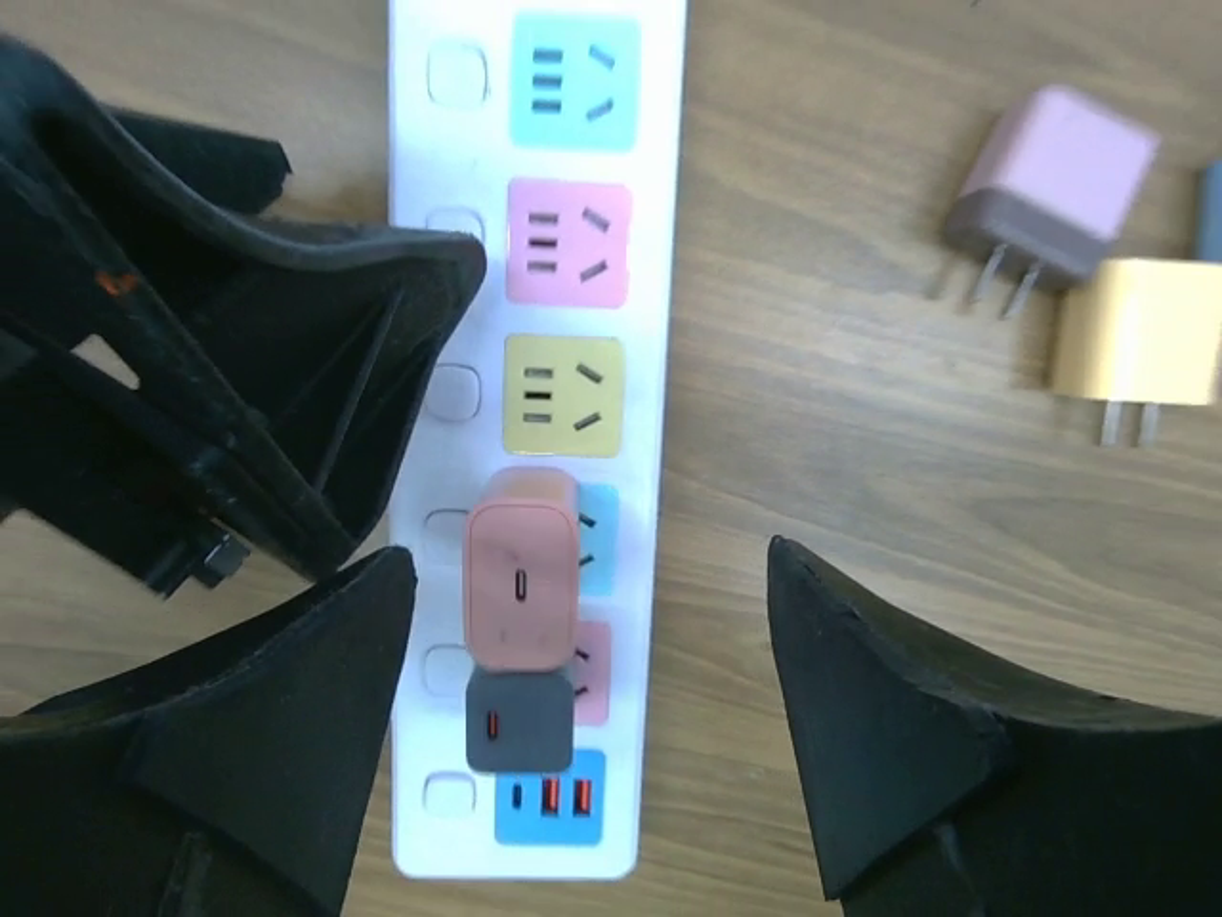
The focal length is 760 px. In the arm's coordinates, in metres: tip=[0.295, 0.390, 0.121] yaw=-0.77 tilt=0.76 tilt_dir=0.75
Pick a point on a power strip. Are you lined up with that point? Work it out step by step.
Power strip: at (531, 113)
Spot straight below the gripper: (586, 530)
Offset right in the image ≈ -0.012 m
Offset up in the image ≈ 0.104 m
Image right, in the arm's axes = (cos(yaw), sin(yaw)) = (cos(-0.77), sin(-0.77)) = (0.718, -0.696)
Image up, in the arm's axes = (-sin(yaw), cos(yaw)) = (0.696, 0.718)
Move = offset right × image right + offset up × image up = -0.012 × (0.718, -0.696) + 0.104 × (0.696, 0.718) = (0.064, 0.083) m
Target = tip + move = (0.295, 0.390) + (0.064, 0.083) = (0.359, 0.473) m
Distance to move = √(0.064² + 0.083²) = 0.105 m
Lined up (within 0.02 m)? 0.105 ≥ 0.02, so no
